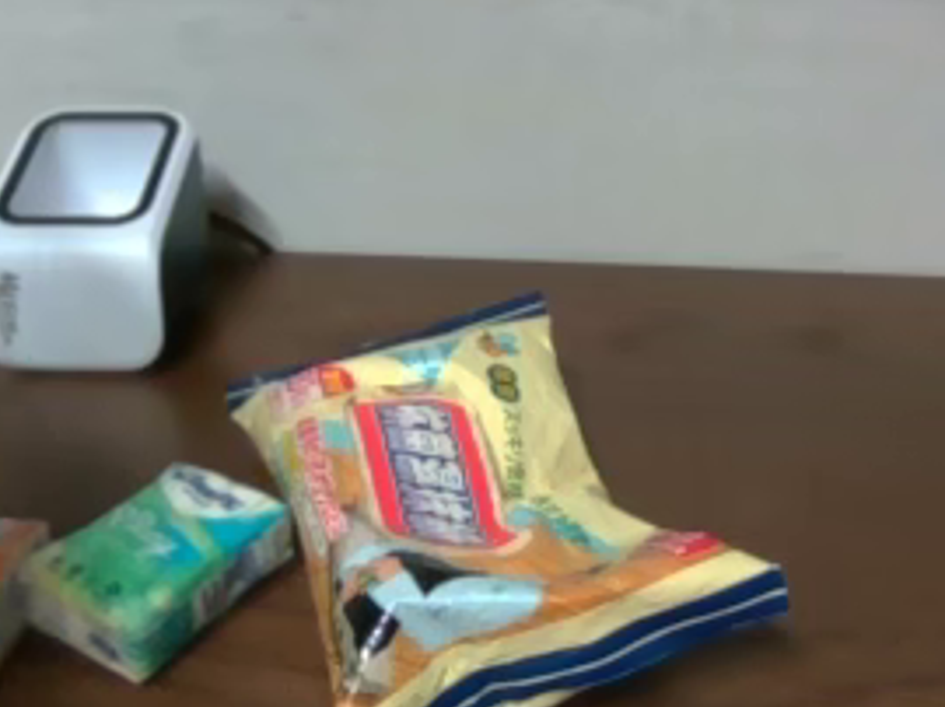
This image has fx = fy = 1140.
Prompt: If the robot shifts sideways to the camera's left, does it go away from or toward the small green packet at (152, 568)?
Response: Toward.

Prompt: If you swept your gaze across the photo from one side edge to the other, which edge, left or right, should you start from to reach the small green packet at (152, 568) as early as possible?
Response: Left.

